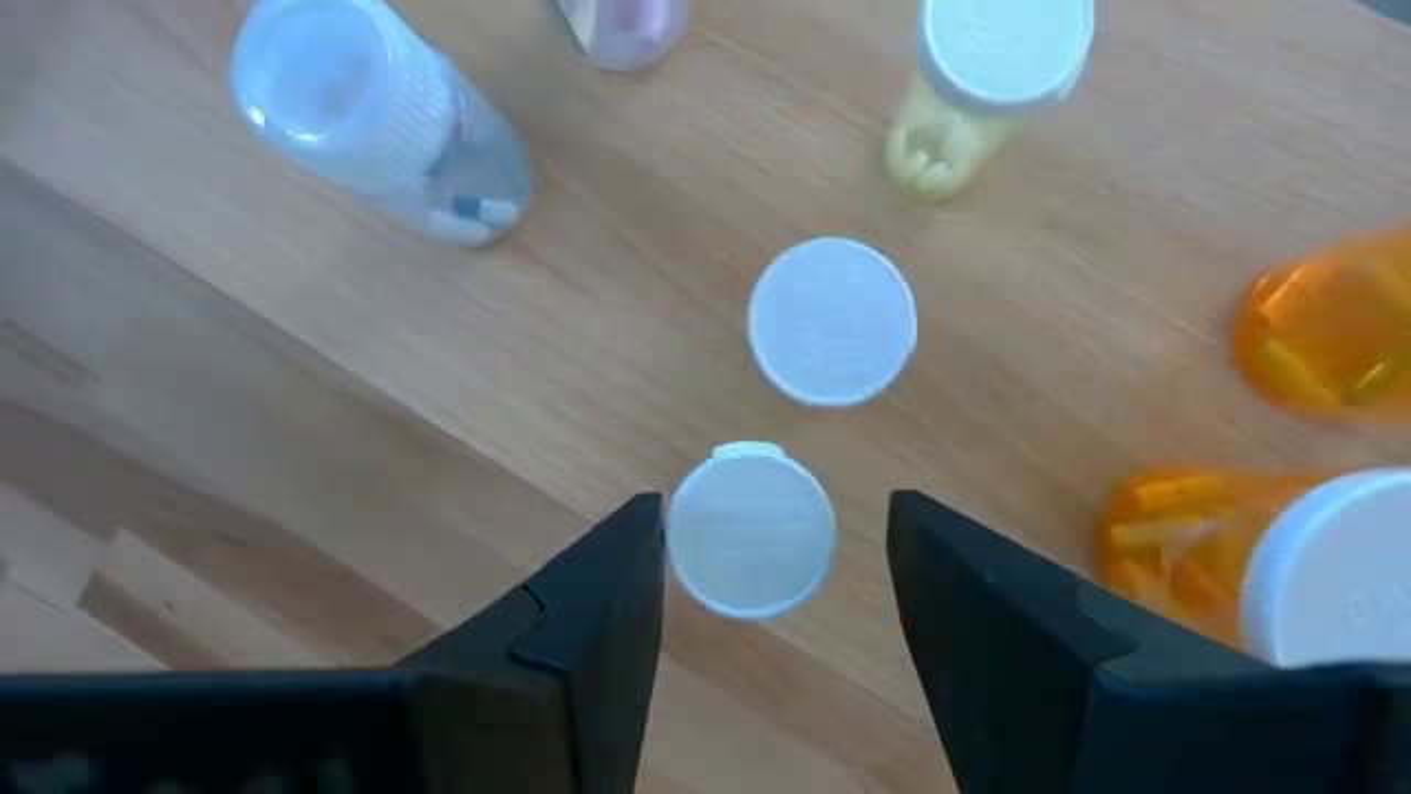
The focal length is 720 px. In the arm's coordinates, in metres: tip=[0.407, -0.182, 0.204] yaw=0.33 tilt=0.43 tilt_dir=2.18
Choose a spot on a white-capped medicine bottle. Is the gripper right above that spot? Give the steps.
White-capped medicine bottle: at (750, 530)
Where the gripper would land: (789, 520)
Gap right in the image ~ -0.003 m
Gap up in the image ~ 0.002 m
Image right, in the arm's axes = (cos(yaw), sin(yaw)) = (cos(0.33), sin(0.33)) = (0.946, 0.324)
Image up, in the arm's axes = (-sin(yaw), cos(yaw)) = (-0.324, 0.946)
Move = gap right * image right + gap up * image up = -0.003 * (0.946, 0.324) + 0.002 * (-0.324, 0.946) = (-0.003, 0.001) m
New position = tip + move = (0.407, -0.182) + (-0.003, 0.001) = (0.404, -0.181) m
Length of the move = sqrt((-0.003)**2 + 0.001**2) = 0.003 m
Lined up (within 0.02 m)? 0.003 < 0.02, so yes
